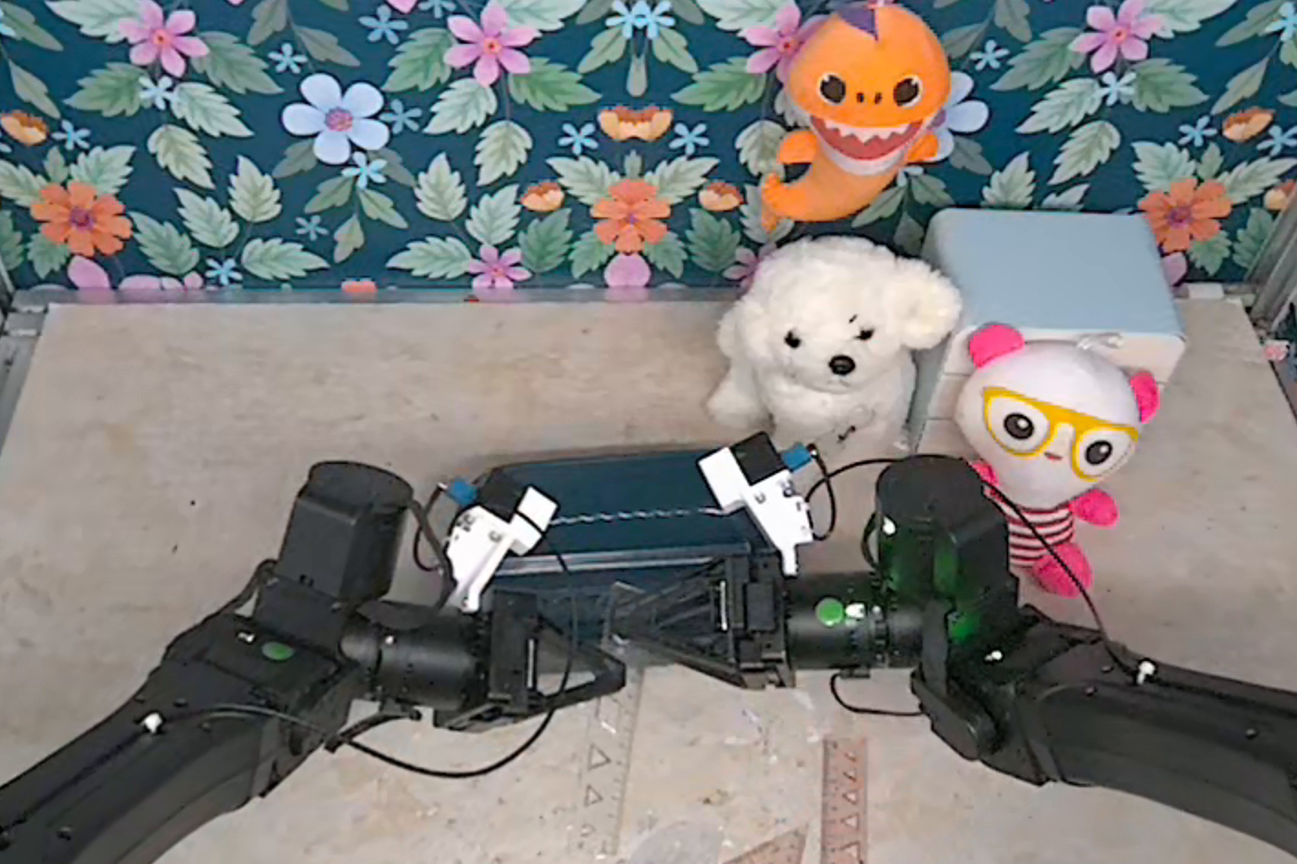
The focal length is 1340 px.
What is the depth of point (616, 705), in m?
0.793
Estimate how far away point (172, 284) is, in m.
1.265
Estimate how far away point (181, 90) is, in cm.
110.0
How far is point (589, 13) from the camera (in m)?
1.051
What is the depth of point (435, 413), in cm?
114.6
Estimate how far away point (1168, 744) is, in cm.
58.8
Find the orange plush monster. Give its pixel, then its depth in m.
(870, 84), 0.987 m
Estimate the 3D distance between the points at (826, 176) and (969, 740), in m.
0.522
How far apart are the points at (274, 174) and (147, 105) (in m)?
0.120
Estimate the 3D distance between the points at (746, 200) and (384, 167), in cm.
31.9
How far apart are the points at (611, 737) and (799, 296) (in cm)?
35.6
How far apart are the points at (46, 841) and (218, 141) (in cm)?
75.8
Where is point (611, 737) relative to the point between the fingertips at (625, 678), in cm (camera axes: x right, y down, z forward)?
-0.9, 3.2, -1.2
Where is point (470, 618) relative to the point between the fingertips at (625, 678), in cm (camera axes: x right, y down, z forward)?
-8.9, -4.2, -3.9
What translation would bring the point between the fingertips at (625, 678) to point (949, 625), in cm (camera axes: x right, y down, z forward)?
16.7, -4.5, -8.4
